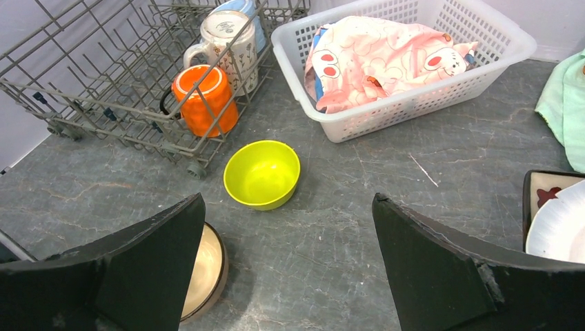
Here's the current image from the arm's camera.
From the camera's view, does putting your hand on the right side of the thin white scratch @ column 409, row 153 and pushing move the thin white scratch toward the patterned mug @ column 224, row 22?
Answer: yes
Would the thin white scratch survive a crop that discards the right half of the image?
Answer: no
